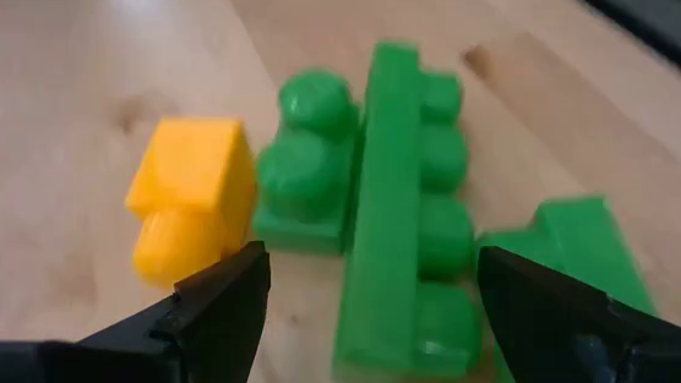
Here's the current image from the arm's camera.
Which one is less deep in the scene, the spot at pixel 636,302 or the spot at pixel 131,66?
spot at pixel 636,302
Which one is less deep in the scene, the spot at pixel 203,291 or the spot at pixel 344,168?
spot at pixel 203,291
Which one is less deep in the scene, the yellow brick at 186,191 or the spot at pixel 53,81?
yellow brick at 186,191
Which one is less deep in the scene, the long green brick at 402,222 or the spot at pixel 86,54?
long green brick at 402,222
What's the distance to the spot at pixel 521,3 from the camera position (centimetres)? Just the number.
23.6
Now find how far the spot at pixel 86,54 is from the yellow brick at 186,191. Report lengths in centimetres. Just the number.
16.1
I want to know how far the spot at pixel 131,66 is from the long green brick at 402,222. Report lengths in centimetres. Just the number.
18.5
